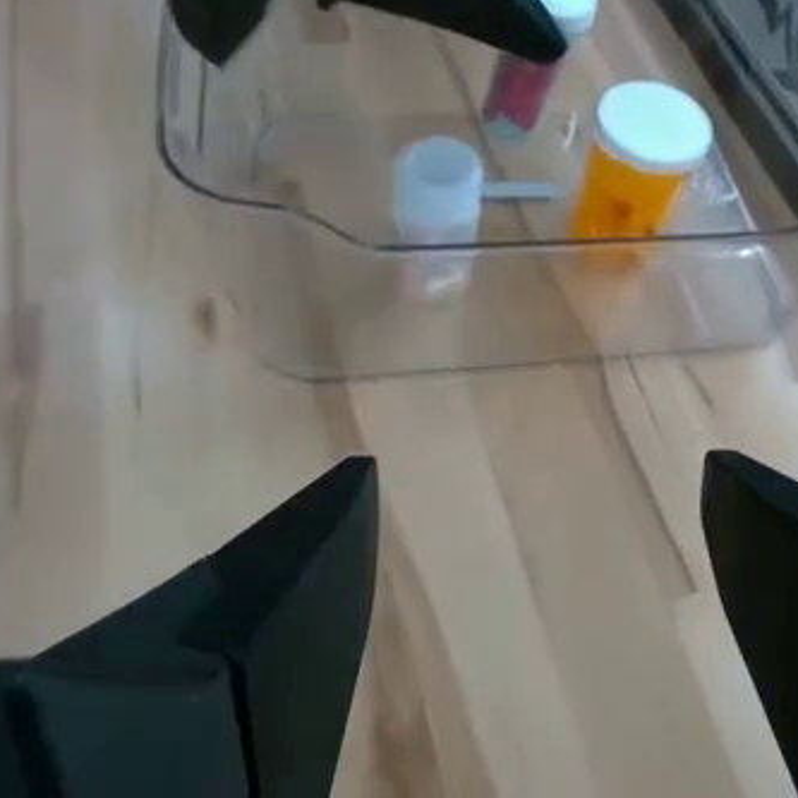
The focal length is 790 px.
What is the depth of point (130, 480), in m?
0.27
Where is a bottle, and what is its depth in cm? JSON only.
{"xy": [523, 77], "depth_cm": 27.7}
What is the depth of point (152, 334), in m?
0.30
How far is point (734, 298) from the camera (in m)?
0.29
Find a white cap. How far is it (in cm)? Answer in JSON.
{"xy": [650, 118], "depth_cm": 29.8}
